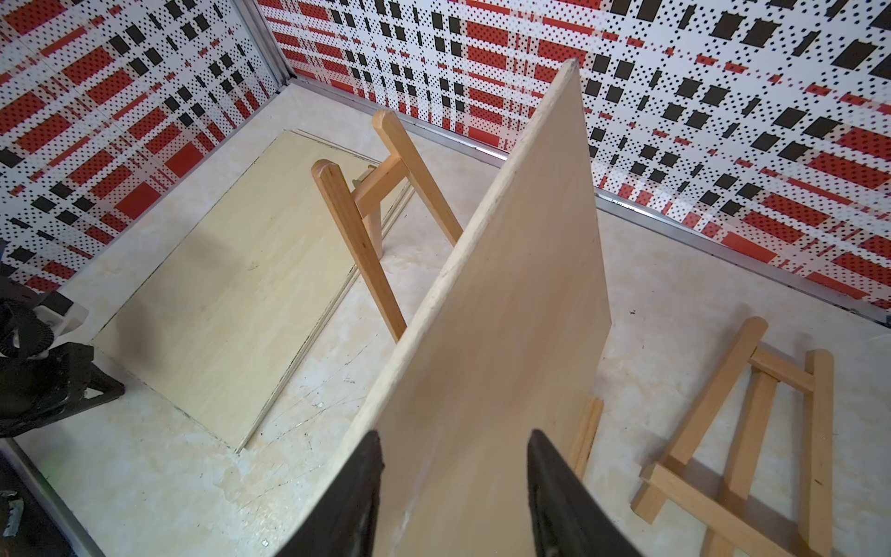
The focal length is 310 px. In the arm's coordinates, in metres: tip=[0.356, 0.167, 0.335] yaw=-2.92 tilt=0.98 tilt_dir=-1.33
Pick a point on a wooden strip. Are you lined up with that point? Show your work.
Wooden strip: pixel (703, 507)
Going straight down, the gripper lands at: (454, 456)
Error right in the image: about 0.243 m
Error up in the image: about -0.036 m
Image right, in the arm's axes = (cos(yaw), sin(yaw)) = (cos(-2.92), sin(-2.92)) = (-0.976, -0.220)
Image up, in the arm's axes = (-sin(yaw), cos(yaw)) = (0.220, -0.976)
Move = error right * image right + error up * image up = 0.243 * (-0.976, -0.220) + (-0.036) * (0.220, -0.976) = (-0.245, -0.018) m
New position = tip + move = (0.356, 0.167) + (-0.245, -0.018) = (0.111, 0.149) m
Distance to move = sqrt((-0.245)^2 + (-0.018)^2) = 0.246 m
Lined up (within 0.02 m)? 0.246 >= 0.02, so no
